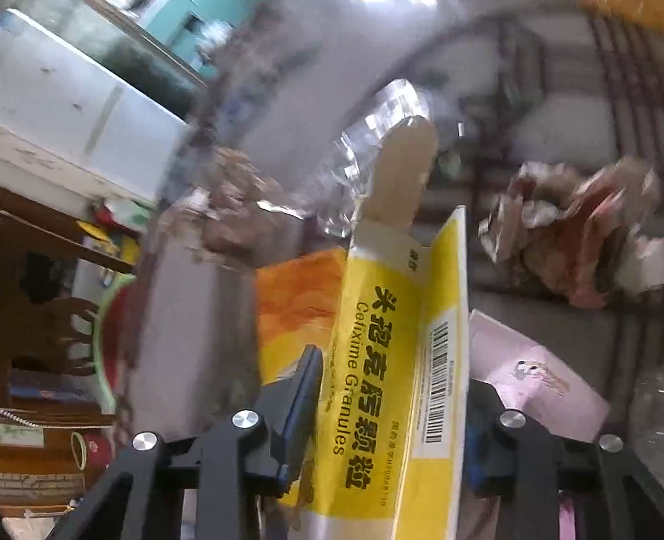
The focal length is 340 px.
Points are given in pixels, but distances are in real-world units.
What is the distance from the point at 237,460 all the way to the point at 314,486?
0.104 ft

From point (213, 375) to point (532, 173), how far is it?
0.836 feet

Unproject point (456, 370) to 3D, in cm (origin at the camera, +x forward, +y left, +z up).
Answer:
(9.0, -3.5, -2.9)

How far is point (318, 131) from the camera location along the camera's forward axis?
257 millimetres

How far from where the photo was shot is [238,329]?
0.813 feet

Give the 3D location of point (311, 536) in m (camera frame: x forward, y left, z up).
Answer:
(0.077, 0.009, -0.076)

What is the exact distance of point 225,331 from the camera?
0.835 feet

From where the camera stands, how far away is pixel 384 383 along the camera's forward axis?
10.1cm

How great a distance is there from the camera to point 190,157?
34.8 cm

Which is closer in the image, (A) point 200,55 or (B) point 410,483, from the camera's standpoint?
(B) point 410,483

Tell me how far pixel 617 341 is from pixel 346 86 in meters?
0.266

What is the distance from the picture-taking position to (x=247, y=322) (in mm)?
245

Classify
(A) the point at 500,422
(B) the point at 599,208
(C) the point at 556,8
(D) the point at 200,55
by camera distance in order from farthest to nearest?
(D) the point at 200,55, (C) the point at 556,8, (B) the point at 599,208, (A) the point at 500,422

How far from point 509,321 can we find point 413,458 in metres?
0.101

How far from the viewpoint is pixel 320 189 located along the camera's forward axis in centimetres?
23.8

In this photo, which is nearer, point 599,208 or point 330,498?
point 330,498

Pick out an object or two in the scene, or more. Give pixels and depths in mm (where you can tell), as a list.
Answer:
- wooden chair [13, 286]
- pink paper [533, 380]
- yellow medicine box [398, 385]: 102 mm

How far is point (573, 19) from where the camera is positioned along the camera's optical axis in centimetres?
16.7
